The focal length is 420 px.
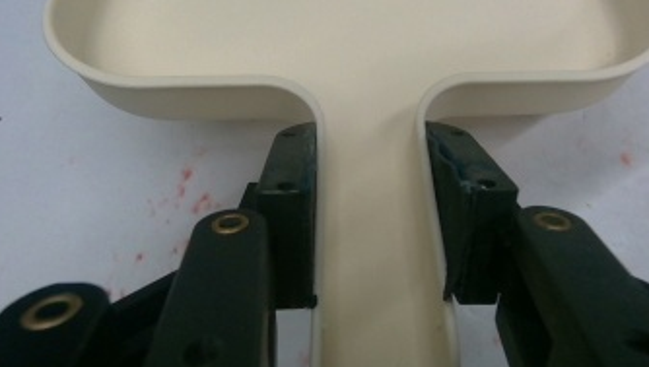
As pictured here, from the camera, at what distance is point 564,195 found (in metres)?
0.137

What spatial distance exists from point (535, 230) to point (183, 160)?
0.434 ft

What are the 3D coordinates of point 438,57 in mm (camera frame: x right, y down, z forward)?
(34, -37, 123)

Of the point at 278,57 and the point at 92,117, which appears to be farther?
the point at 92,117

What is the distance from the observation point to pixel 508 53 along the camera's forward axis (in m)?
0.122

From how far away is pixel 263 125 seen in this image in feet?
0.535

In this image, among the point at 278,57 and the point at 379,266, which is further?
the point at 278,57

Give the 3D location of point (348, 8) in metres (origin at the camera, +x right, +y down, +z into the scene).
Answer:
(0.008, -0.056, 0.134)

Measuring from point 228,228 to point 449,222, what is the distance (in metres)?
0.042

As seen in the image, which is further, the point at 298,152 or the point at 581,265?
the point at 298,152

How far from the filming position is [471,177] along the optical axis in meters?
0.074

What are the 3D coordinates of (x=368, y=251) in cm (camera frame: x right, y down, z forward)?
(1.1, 1.6, 10.1)

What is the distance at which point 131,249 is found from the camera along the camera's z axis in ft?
0.515

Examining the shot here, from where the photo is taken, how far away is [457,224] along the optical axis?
78 mm

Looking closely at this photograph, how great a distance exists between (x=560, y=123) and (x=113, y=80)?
5.47 inches

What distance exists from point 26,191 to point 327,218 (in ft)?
0.446

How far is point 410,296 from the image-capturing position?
0.312 ft

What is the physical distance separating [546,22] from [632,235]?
7.3cm

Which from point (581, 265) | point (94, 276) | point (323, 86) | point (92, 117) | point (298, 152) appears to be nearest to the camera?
point (581, 265)

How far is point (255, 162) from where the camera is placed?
0.159 m

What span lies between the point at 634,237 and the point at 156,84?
0.147 m

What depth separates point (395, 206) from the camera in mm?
104

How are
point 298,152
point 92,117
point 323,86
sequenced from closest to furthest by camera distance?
point 298,152, point 323,86, point 92,117
